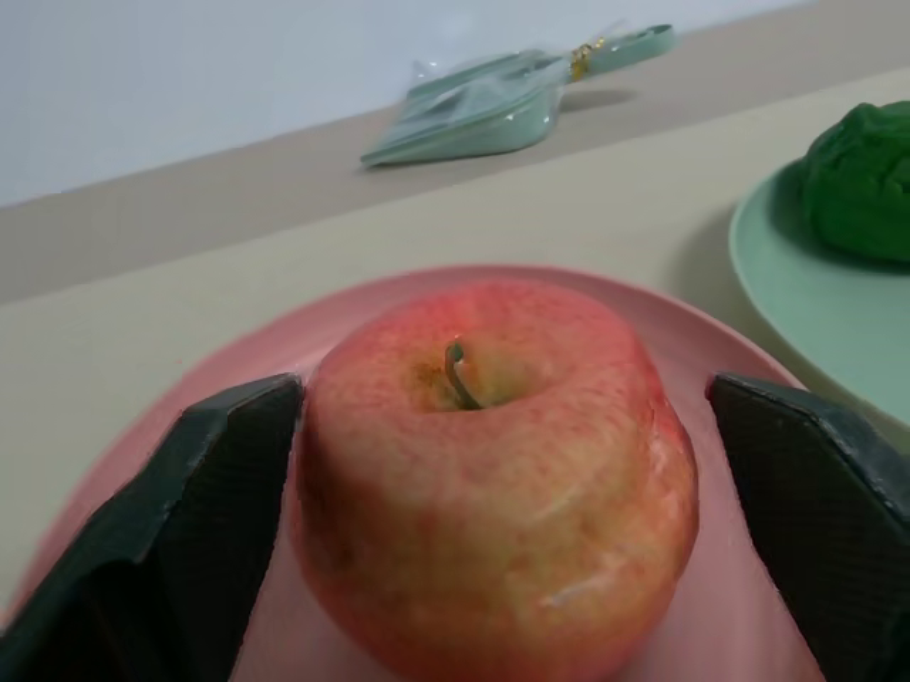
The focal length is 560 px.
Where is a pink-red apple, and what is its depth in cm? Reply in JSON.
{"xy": [506, 540], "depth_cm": 6.9}
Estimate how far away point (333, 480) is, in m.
0.081
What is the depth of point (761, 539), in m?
0.079
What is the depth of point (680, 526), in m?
0.080
